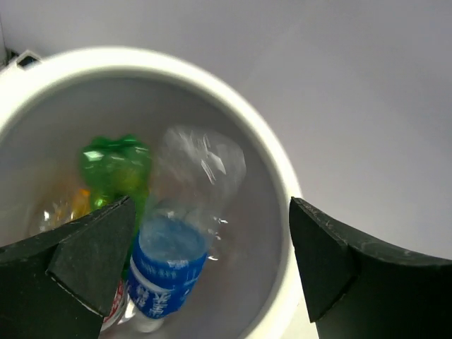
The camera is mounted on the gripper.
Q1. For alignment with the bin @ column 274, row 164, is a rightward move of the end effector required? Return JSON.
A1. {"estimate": true}

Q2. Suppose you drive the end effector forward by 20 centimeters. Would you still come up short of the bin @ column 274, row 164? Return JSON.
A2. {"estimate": false}

